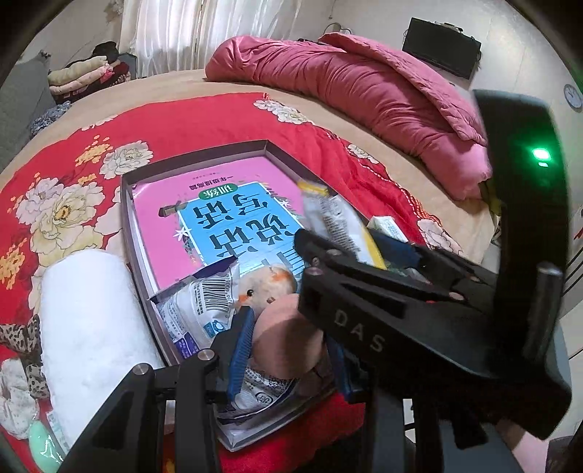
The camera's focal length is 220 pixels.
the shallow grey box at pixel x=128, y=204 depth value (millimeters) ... 198
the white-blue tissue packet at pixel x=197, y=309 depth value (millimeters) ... 116
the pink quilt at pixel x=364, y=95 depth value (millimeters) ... 523
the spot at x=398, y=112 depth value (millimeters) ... 463
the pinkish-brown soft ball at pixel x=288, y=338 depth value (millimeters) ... 102
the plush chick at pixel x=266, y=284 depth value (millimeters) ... 151
